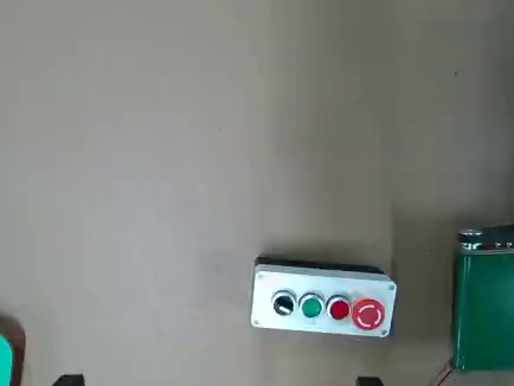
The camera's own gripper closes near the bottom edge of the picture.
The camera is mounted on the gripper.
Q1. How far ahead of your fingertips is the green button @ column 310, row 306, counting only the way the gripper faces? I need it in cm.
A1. 38.2 cm ahead.

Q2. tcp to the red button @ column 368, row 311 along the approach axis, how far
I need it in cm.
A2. Estimated 37.4 cm.

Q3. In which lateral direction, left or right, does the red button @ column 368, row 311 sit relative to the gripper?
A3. Hmm, right.

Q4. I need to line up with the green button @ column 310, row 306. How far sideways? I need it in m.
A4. About 0.076 m right.

